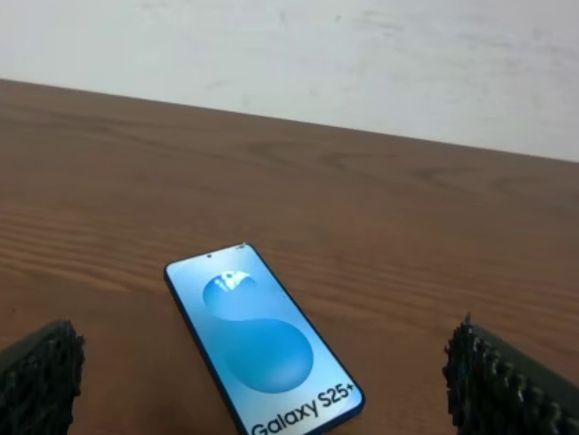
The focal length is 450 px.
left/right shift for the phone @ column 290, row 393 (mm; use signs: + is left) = -13
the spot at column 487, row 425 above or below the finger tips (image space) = below
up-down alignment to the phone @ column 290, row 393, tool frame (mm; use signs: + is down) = 146
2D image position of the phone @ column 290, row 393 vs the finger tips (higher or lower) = lower
